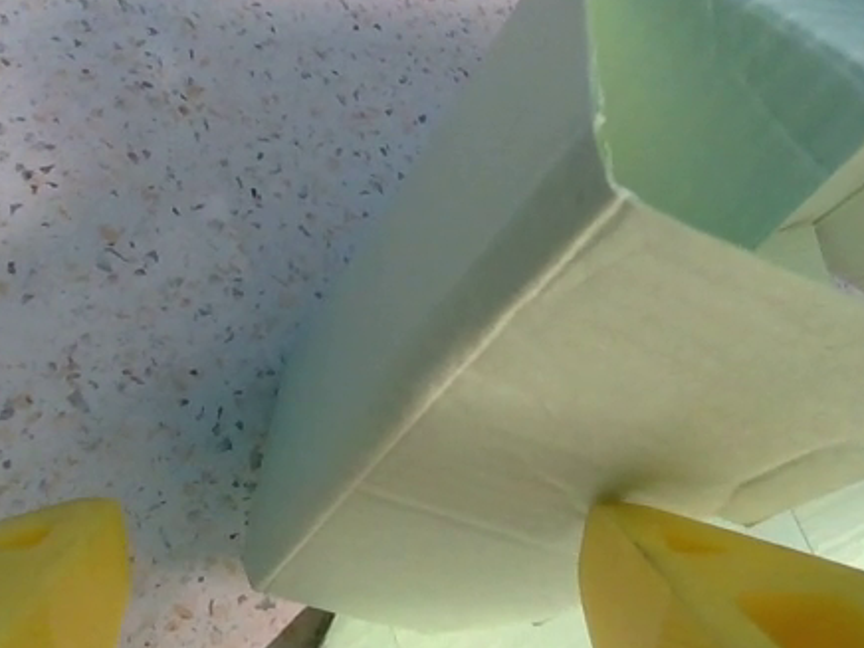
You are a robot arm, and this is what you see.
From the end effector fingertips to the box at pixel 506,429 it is 2.5 cm.
